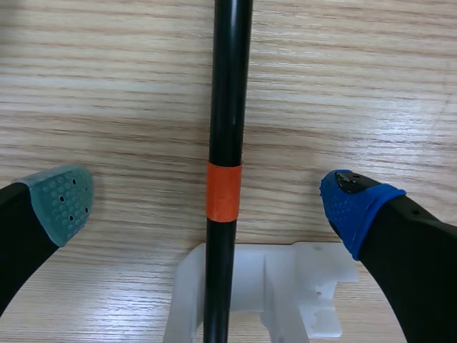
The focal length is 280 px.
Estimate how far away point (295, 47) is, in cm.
10.6
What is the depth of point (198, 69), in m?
0.11
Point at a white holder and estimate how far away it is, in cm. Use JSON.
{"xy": [285, 286], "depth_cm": 12.6}
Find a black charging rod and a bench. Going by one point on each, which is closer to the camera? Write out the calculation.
Black charging rod: pixel (228, 100), depth ≈ 8.9 cm
Bench: pixel (371, 86), depth ≈ 11.3 cm
Compare the depths: 8.9 < 11.3
Answer: black charging rod
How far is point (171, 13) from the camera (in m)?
0.10
